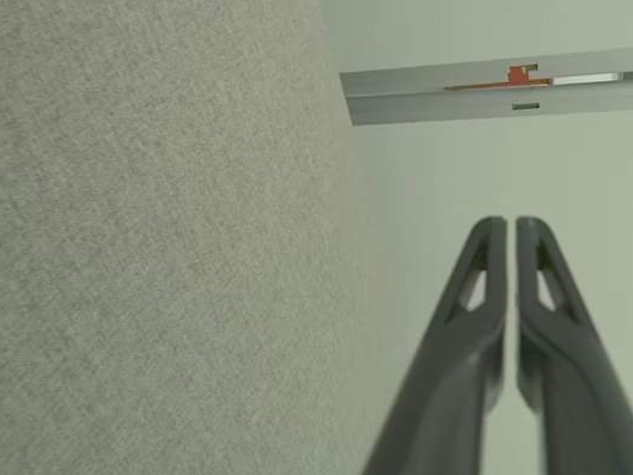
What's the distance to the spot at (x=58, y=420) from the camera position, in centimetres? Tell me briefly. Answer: The distance between the lens and the spot at (x=58, y=420) is 20.1 centimetres.
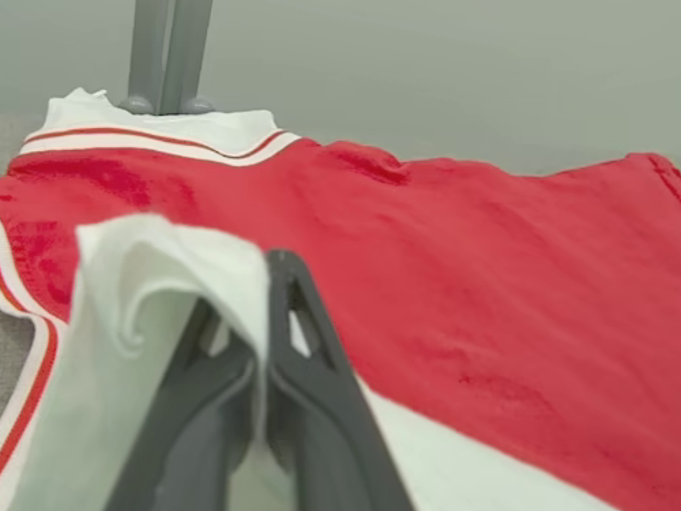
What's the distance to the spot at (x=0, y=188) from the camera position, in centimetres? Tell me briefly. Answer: The distance between the lens and the spot at (x=0, y=188) is 26.2 centimetres.
